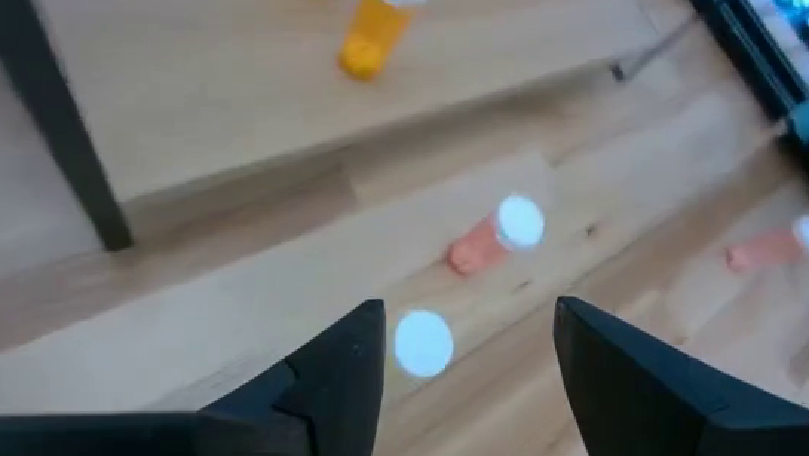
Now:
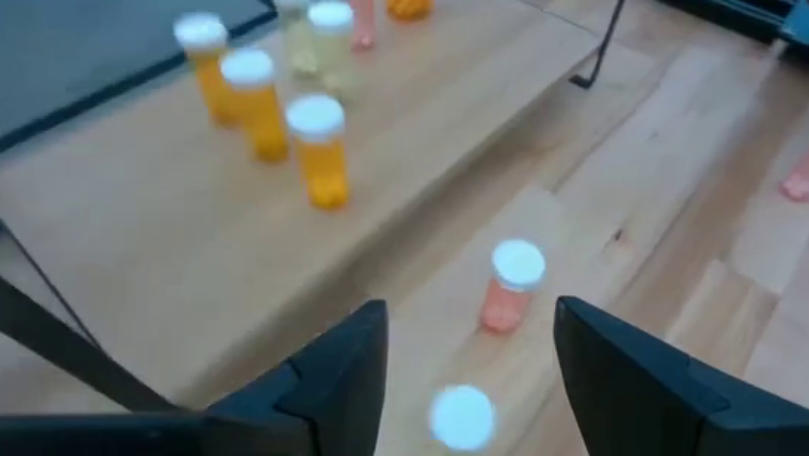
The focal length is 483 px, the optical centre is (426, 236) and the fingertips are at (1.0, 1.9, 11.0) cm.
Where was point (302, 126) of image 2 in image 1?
out of view
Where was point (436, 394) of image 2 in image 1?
[401, 316]
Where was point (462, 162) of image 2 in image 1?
[499, 94]
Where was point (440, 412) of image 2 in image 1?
[402, 333]
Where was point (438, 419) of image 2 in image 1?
[399, 340]
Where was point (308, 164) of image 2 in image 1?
[358, 16]
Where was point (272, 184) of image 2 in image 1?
[304, 19]
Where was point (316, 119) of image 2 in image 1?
out of view
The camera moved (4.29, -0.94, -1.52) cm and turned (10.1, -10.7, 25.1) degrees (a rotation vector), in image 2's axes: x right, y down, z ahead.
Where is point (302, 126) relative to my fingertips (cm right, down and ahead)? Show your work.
In image 1: out of view, so can't triangulate
Estimated depth ≈ 22.5 cm
Right of the camera = (x − centre x) × depth ÷ focal length = (302 − 426) × 22.5 ÷ 483 = -5.8 cm
Down from the camera = (y − centre y) × depth ÷ focal length = (126 − 236) × 22.5 ÷ 483 = -5.1 cm
From the fingertips = (right, down, depth) − fingertips = (-5.8, -5.1, 22.5) − (1.0, 1.9, 11.0) = (-6.8, -7.0, 11.5) cm
Would closing now pinch that exact spot? no
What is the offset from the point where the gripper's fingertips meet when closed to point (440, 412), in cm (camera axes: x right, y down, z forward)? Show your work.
In image 1: (402, 333)
Lens distortion: small
With the camera's turn undone = (402, 333) rotated by (-10.1, 10.7, -25.1) degrees = (557, 407)
Disparity in x = 557 − 440 = 117 px
Pixels from centre = 557 − 426 = 131 px
Depth = (focal length × move right − pixels from centre × move ahead) ÷ disparity = (483 × 4.29 − 131 × (-1.52)) ÷ 117 = (2072.07 − (-199.12)) ÷ 117 = 2271.19 ÷ 117 = 19.4 cm
Right of the camera = (x − centre x) × depth ÷ focal length = (440 − 426) × 19.4 ÷ 483 = 0.6 cm
Down from the camera = (y − centre y) × depth ÷ focal length = (412 − 236) × 19.4 ÷ 483 = 7.1 cm
From the fingertips = (right, down, depth) − fingertips = (0.6, 7.1, 19.4) − (1.0, 1.9, 11.0) = (-0.4, 5.2, 8.4) cm
Would closing now pinch that exact spot? no
